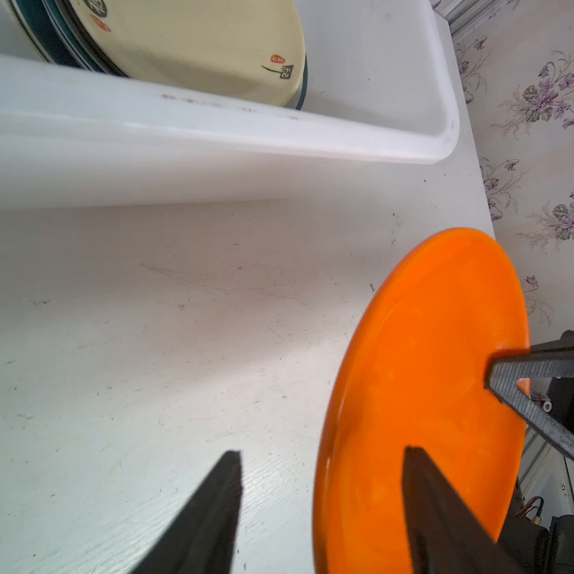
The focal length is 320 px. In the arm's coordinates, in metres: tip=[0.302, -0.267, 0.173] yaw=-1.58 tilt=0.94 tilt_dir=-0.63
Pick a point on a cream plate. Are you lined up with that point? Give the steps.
Cream plate: at (196, 40)
Going straight down, the gripper lands at: (327, 465)
Error right in the picture ≈ -0.024 m
Error up in the picture ≈ 0.241 m
Picture right, in the arm's axes = (cos(yaw), sin(yaw)) = (cos(-1.58), sin(-1.58)) = (-0.009, -1.000)
Picture up, in the arm's axes = (-sin(yaw), cos(yaw)) = (1.000, -0.009)
Move = error right · picture right + error up · picture up = -0.024 · (-0.009, -1.000) + 0.241 · (1.000, -0.009) = (0.241, 0.022) m
Goal = tip + move = (0.302, -0.267) + (0.241, 0.022) = (0.543, -0.245) m
Distance to move = √(0.241² + 0.022²) = 0.242 m
Lined up (within 0.02 m)? 0.242 ≥ 0.02, so no
